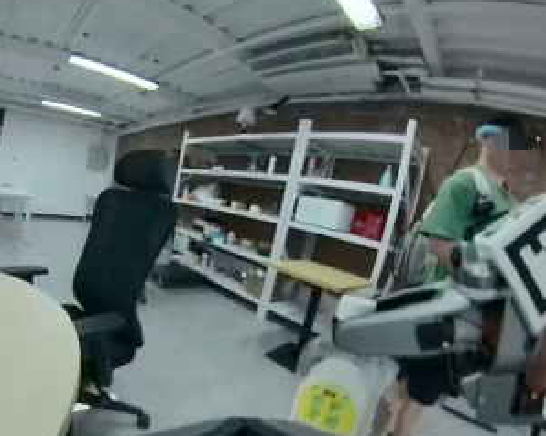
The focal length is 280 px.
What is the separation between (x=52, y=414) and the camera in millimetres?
194

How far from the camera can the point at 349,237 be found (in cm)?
215.8

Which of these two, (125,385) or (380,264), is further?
(380,264)

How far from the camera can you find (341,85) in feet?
9.224

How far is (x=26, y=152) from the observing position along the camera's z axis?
178.85 inches

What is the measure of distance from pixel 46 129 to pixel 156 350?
19.331 feet

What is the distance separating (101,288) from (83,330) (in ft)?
1.240

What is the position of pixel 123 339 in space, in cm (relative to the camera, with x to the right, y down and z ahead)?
(-54.5, 42.9, 84.2)

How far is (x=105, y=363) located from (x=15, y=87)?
5.948 m

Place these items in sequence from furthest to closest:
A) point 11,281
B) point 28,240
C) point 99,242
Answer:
point 28,240
point 99,242
point 11,281

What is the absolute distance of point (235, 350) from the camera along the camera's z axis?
1.765 m

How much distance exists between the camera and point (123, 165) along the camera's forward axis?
105.0cm

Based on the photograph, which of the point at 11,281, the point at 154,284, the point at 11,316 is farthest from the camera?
the point at 154,284

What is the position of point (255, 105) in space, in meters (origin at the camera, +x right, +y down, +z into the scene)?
(-0.214, -1.560, 3.839)

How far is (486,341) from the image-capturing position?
163mm

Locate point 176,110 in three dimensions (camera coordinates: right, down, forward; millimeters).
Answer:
(-1702, -2034, 4938)

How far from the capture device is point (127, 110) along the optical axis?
516.4 cm

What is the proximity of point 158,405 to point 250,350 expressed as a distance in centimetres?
88.9

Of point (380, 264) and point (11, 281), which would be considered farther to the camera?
point (380, 264)

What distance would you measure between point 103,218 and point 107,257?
186mm

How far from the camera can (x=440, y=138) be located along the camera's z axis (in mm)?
2407

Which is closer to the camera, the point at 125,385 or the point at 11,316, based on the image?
the point at 11,316

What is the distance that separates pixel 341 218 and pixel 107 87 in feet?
14.820
